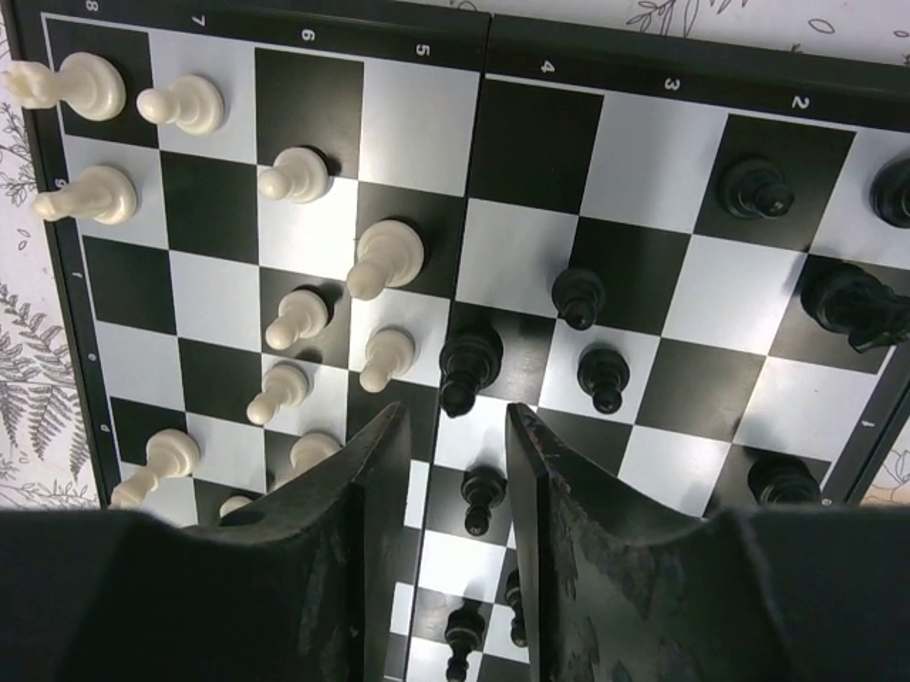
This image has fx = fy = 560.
Hey, the gripper's getting a bit close to the small black pawn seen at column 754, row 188 — which way should it scoot sideways to back off?
Answer: Left.
Which way across the photo must the chessboard seen at column 538, row 148 be dragged so that it reaches the small black pawn? Answer right or left.
Answer: Right.
Is advancing the gripper 24mm enough to take its fingertips past the small black pawn? True or false?
Answer: False.
